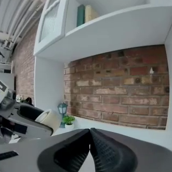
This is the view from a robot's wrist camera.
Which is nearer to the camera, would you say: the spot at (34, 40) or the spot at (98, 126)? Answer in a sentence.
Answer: Of the spot at (98, 126) and the spot at (34, 40), the one nearer the lens is the spot at (98, 126).
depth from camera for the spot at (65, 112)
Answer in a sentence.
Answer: The distance between the lens and the spot at (65, 112) is 61cm.
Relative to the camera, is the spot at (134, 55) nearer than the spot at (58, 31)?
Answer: No
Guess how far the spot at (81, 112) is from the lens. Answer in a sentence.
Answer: From the viewpoint of this photo, the spot at (81, 112) is 67cm away.
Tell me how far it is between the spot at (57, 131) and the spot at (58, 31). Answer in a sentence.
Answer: The estimated distance from the spot at (58, 31) to the spot at (57, 131) is 60cm.
